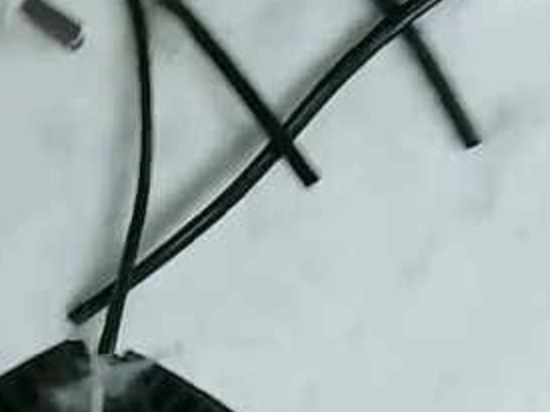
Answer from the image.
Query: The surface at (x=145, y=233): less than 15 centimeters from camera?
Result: No
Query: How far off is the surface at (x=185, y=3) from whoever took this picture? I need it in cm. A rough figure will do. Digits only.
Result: 23
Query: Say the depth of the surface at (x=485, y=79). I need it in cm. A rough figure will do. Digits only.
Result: 25
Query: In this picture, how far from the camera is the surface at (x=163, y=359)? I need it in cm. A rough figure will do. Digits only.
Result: 24
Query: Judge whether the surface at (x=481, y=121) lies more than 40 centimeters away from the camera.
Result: No
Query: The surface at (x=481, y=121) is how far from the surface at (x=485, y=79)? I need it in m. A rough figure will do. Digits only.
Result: 0.01
